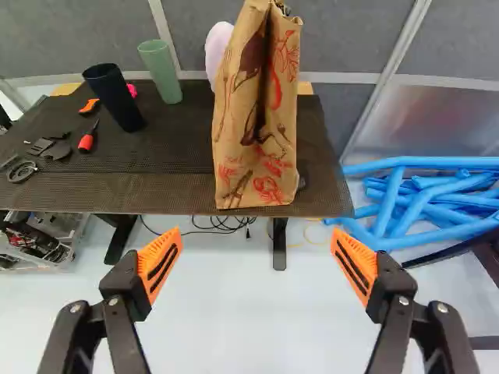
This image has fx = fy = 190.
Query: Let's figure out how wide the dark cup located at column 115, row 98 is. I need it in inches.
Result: 3.1 inches
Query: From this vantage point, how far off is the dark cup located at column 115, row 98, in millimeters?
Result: 490 millimeters
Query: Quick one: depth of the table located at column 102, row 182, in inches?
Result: 18.5 inches
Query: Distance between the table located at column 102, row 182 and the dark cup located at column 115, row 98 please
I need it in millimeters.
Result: 230 millimeters
